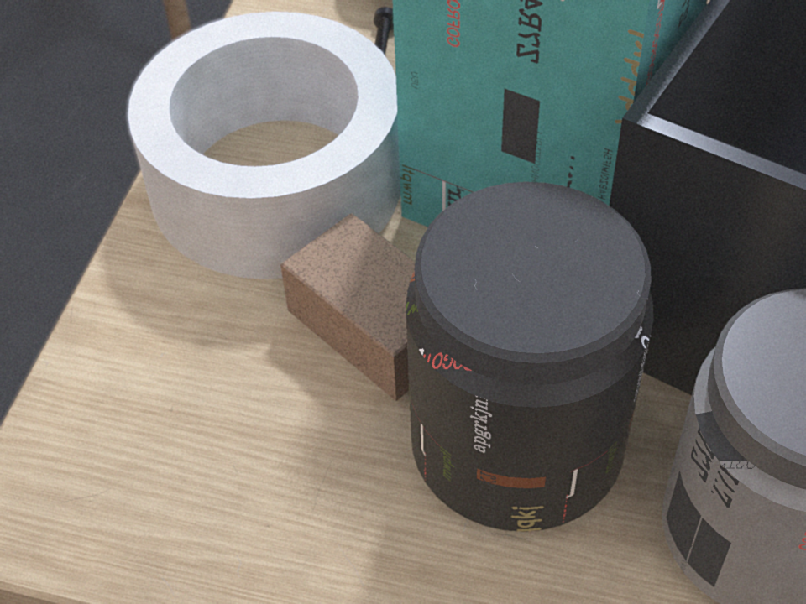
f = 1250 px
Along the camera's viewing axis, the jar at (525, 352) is 0.352 m out.
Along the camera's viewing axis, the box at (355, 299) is 0.458 m out.
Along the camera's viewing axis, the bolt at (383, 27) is 0.587 m out.
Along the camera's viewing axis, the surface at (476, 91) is 0.445 m out.
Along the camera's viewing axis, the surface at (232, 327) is 0.490 m out.
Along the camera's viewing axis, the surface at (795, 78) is 0.565 m out.
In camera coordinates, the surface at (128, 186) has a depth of 1.610 m.
